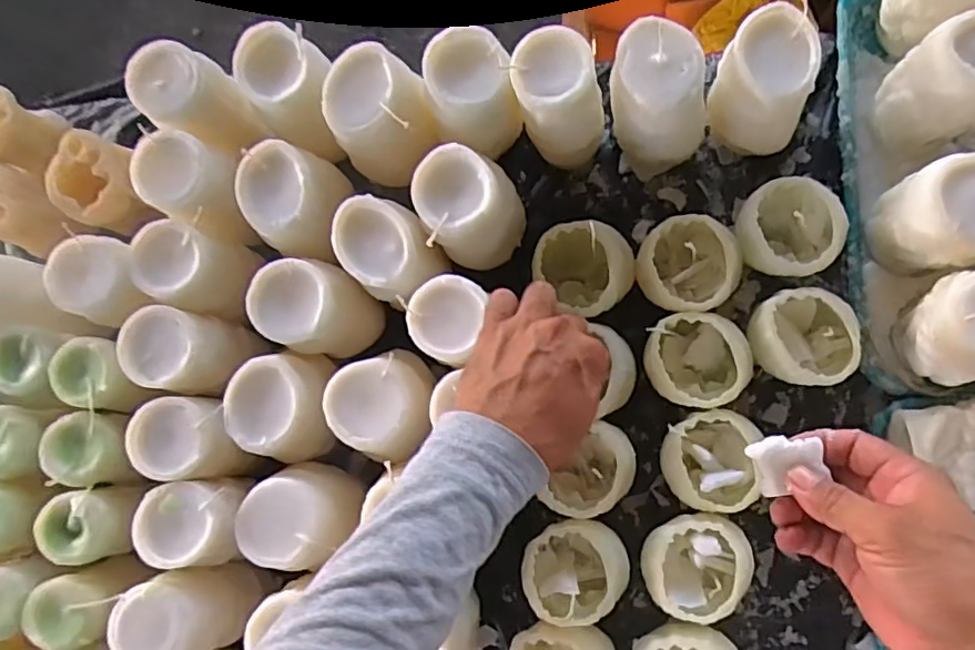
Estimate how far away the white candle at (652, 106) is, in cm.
47.5
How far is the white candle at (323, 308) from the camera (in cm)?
47.4
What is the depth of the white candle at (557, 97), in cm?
46.7
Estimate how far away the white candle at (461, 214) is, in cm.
47.3
